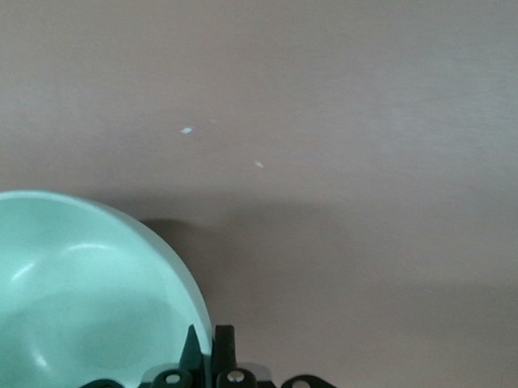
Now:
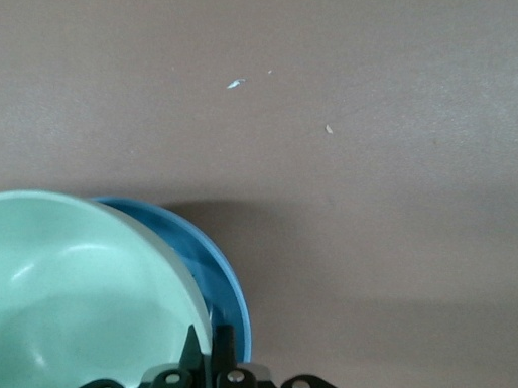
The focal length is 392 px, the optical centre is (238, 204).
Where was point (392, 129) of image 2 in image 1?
[306, 163]
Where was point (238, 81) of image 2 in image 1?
[189, 127]
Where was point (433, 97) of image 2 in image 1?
[336, 138]
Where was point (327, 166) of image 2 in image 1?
[258, 192]
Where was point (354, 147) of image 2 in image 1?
[278, 177]
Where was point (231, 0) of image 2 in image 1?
[183, 67]
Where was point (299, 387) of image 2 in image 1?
on the gripper
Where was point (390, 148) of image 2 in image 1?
[305, 177]
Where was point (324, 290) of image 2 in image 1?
[259, 287]
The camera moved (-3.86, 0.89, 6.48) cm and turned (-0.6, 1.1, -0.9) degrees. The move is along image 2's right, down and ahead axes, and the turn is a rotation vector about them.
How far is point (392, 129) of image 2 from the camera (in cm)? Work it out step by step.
Same point in image 1: (306, 163)
Lens distortion: small
With the camera's turn undone = (306, 163) rotated by (0.6, -1.1, 0.9) degrees = (299, 160)
Disparity in x = 299 − 392 = -93 px
Pixels from centre = 299 − 238 = 61 px
Depth = (focal length × move right − pixels from centre × move ahead) ÷ disparity = (392 × (-3.86) − 61 × 6.48) ÷ (-93) = (-1513.12 − 395.28) ÷ (-93) = -1908.4 ÷ (-93) = 20.5 cm
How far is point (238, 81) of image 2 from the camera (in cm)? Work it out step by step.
Same point in image 1: (189, 127)
Lens distortion: small
With the camera's turn undone = (189, 127) rotated by (0.6, -1.1, 0.9) degrees = (182, 122)
Disparity in x = 182 − 238 = -56 px
Pixels from centre = 182 − 238 = -56 px
Depth = (focal length × move right − pixels from centre × move ahead) ÷ disparity = (392 × (-3.86) − (-56) × 6.48) ÷ (-56) = (-1513.12 − (-362.88)) ÷ (-56) = -1150.24 ÷ (-56) = 20.5 cm
